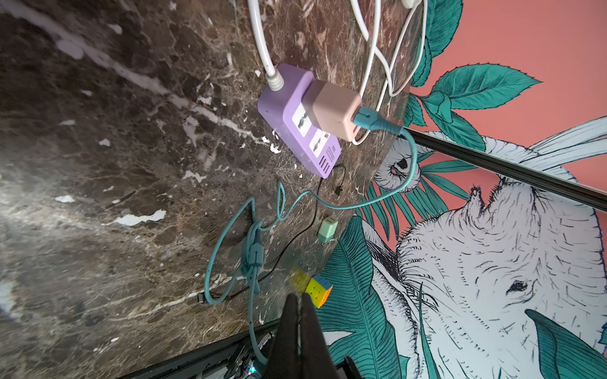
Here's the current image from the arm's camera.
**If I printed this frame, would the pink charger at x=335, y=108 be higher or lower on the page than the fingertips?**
higher

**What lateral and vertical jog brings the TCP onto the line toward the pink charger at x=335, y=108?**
right 0.030m, then up 0.062m

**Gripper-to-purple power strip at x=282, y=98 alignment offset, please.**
left 0.013m, then up 0.068m

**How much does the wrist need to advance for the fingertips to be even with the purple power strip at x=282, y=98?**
about 0.127m

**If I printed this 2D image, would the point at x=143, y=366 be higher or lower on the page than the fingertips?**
lower

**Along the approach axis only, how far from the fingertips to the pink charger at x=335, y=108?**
about 0.116m

